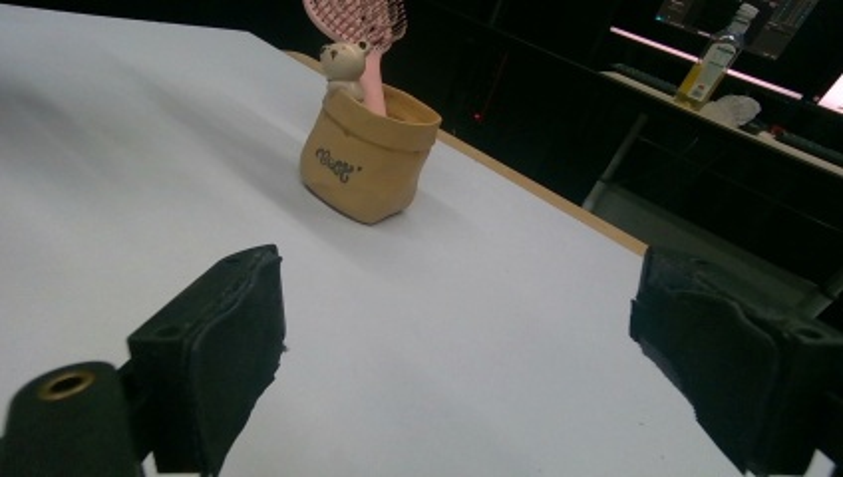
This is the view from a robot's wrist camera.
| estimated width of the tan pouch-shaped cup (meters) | 0.08 |
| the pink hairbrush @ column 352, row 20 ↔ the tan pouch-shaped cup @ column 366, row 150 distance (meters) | 0.10 |
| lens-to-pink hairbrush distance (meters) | 0.30 |
